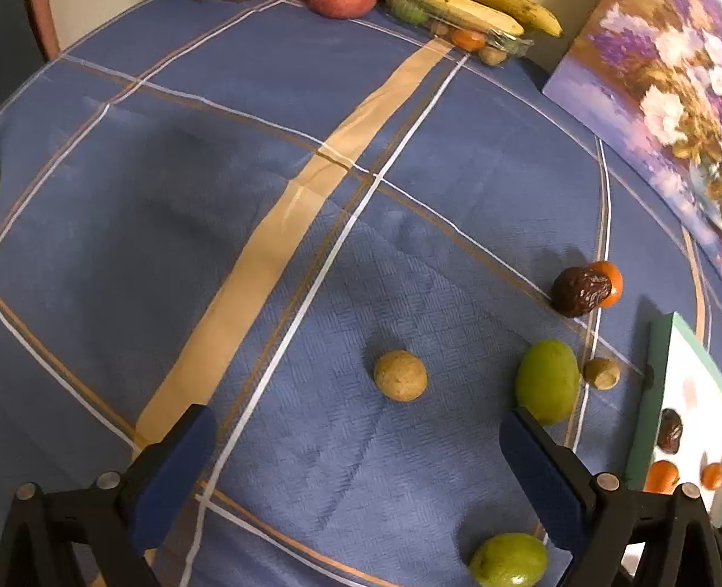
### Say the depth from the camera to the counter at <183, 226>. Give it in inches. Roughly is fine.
7in

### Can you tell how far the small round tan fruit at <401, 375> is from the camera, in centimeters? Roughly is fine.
16cm

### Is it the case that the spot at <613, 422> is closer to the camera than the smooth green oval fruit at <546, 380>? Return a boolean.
false

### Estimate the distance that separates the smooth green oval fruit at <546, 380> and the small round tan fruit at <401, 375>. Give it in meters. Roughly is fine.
0.08m

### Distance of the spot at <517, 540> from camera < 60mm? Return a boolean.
false

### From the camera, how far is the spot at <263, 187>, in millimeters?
197mm

